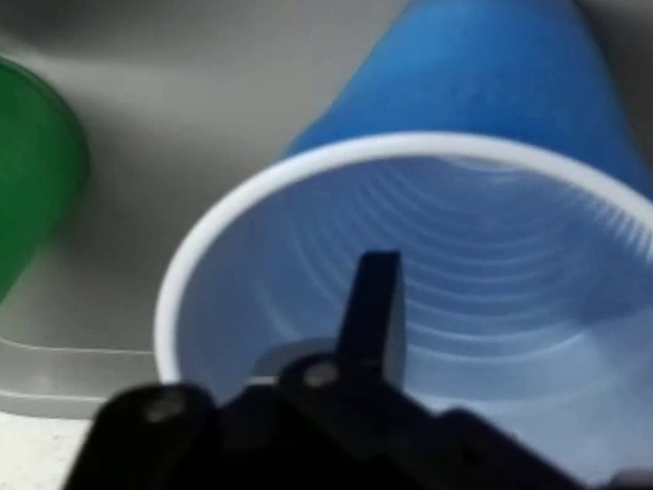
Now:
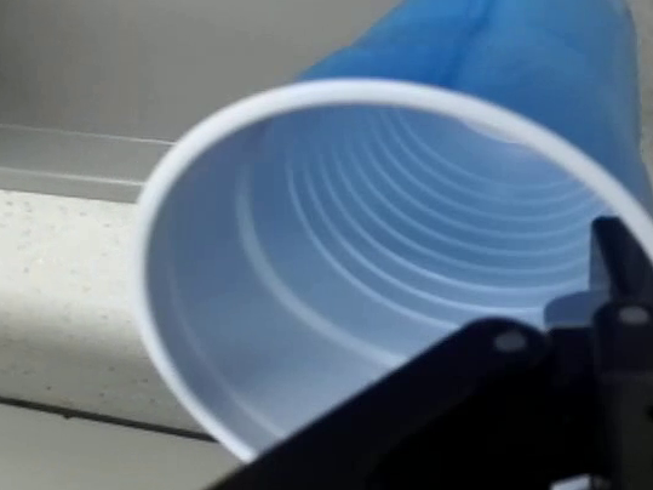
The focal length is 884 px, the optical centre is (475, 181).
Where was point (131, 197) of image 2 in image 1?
hidden
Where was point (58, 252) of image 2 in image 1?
hidden
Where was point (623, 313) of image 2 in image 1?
on the gripper
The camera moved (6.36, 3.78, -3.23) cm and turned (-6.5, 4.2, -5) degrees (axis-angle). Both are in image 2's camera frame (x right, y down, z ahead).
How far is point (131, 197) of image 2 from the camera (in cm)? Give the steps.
In image 1: hidden, so can't triangulate
Depth by eye ≈ 34.2 cm
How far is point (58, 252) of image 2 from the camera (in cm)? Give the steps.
In image 1: hidden, so can't triangulate
Depth by eye ≈ 38.7 cm
